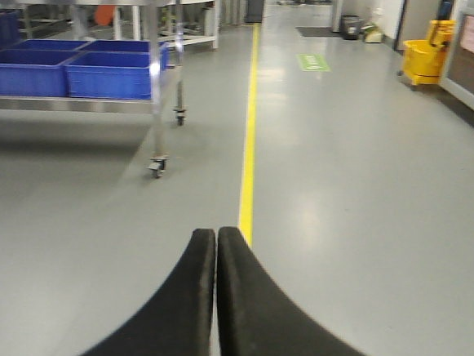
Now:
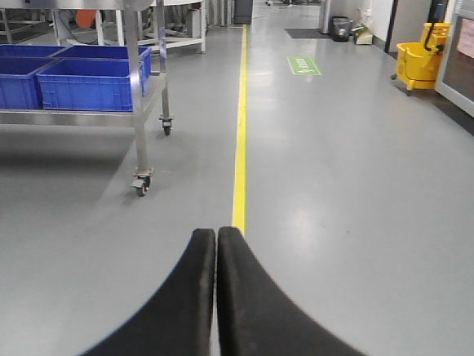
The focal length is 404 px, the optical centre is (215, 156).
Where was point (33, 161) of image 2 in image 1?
[57, 146]
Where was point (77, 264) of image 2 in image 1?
[101, 234]
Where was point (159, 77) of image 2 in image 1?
[175, 70]
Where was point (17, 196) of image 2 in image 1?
[45, 176]
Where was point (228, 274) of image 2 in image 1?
on the gripper
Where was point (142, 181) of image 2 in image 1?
[158, 164]
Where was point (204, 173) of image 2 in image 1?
[215, 159]
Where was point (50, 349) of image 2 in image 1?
[80, 301]
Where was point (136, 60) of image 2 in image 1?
[156, 53]
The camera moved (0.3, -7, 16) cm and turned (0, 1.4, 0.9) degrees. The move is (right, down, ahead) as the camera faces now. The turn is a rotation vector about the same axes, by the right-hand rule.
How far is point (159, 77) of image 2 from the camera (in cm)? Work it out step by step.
Same point in image 1: (175, 70)
Lens distortion: small
Without the rotation = (175, 70) rotated by (0, -1.4, -0.9) degrees = (164, 70)
Disparity in y = 70 − 77 = -7 px, too small to triangulate
Depth ≈ 238.1 cm
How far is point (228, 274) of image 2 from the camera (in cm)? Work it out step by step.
Same point in image 1: it moves with the camera, so can't triangulate
Depth ≈ 9.6 cm
